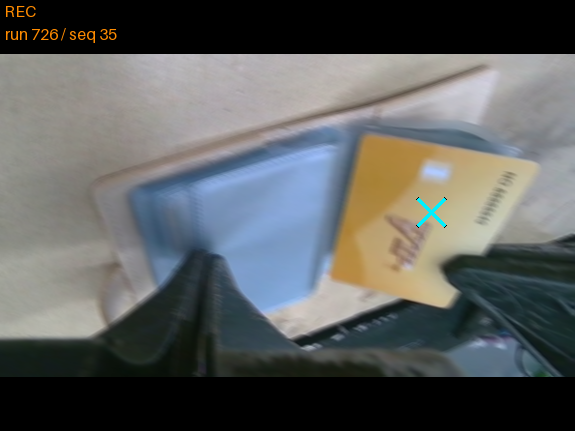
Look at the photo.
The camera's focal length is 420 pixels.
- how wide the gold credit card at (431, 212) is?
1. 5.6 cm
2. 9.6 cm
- 1
